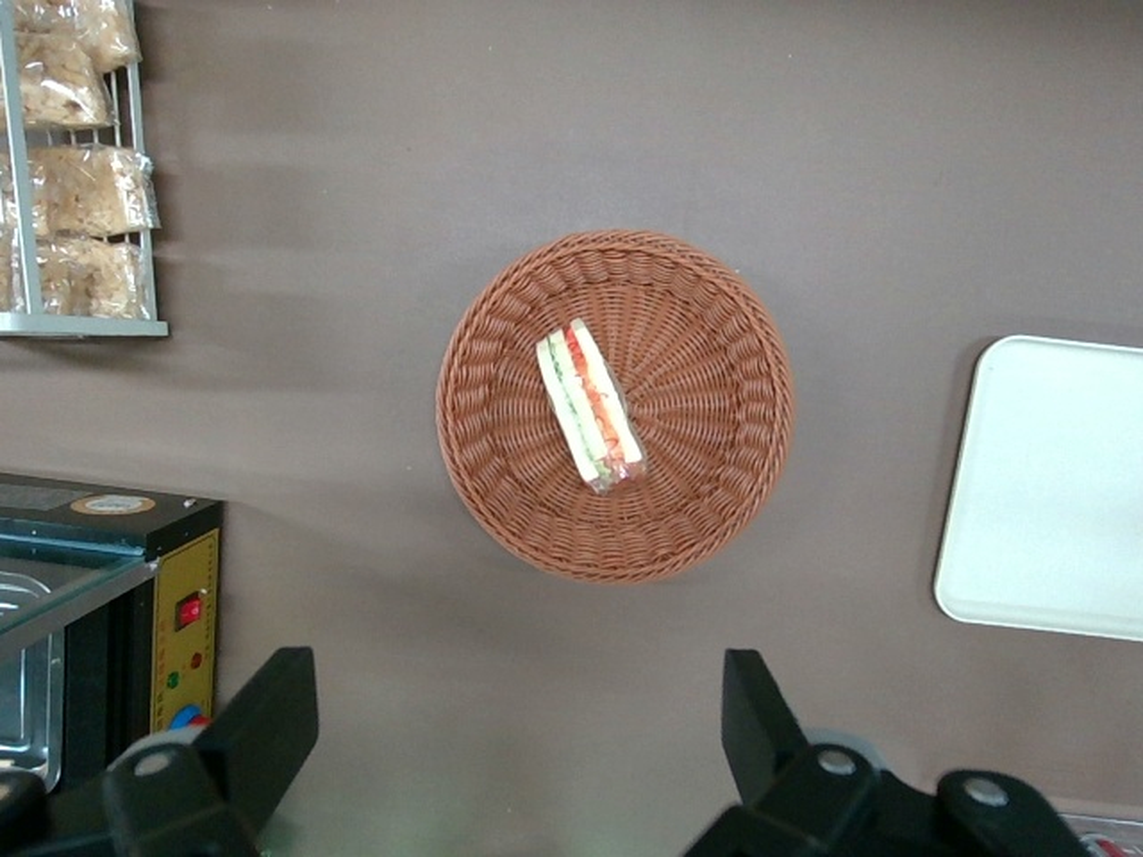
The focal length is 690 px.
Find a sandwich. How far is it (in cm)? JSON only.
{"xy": [590, 407], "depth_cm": 52.7}
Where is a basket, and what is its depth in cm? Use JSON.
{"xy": [715, 357], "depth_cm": 60.7}
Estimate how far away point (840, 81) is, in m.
0.59
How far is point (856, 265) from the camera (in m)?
0.61
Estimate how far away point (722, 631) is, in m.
0.66
